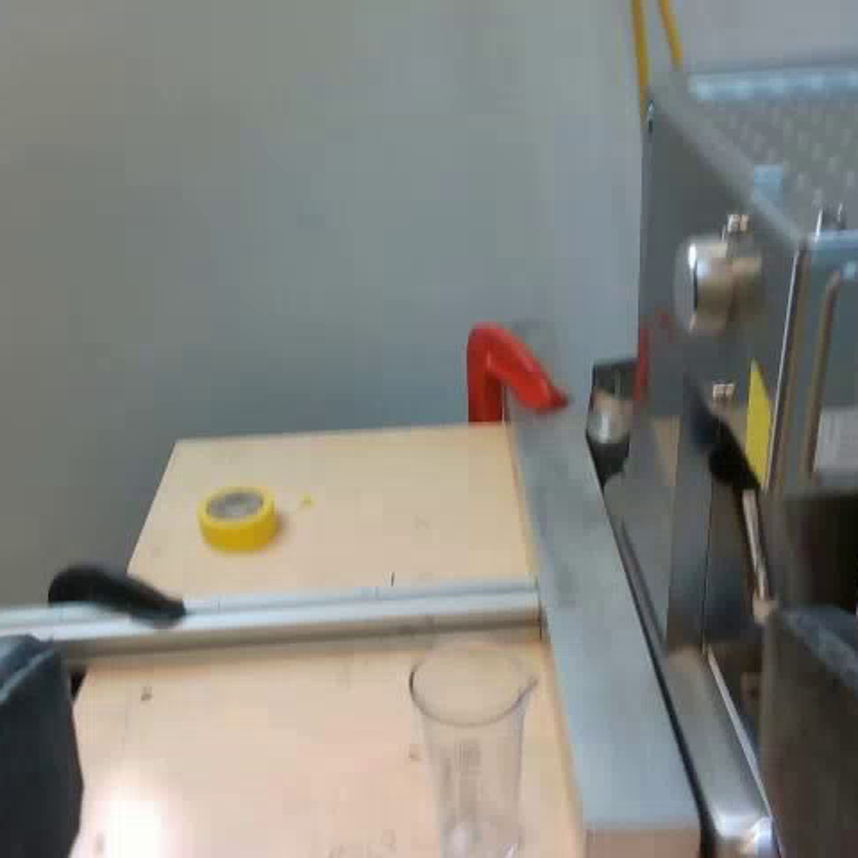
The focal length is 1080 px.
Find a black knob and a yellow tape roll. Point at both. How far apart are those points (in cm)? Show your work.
Black knob: at (106, 587), depth: about 67.4 cm
Yellow tape roll: at (240, 515), depth: about 78.0 cm
Difference across the image: about 7.7 cm
Depth difference = 78.0 - 67.4 = 10.6 cm
Distance = sqrt(difference across the image^2 + depth difference^2) = sqrt(7.7^2 + 10.6^2) = 13.1 cm
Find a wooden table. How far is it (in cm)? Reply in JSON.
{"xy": [347, 501], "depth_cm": 82.0}
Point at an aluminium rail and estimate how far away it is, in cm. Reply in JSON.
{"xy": [240, 617], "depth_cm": 66.9}
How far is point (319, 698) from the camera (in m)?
0.640
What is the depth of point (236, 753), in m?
0.607
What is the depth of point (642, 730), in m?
0.533
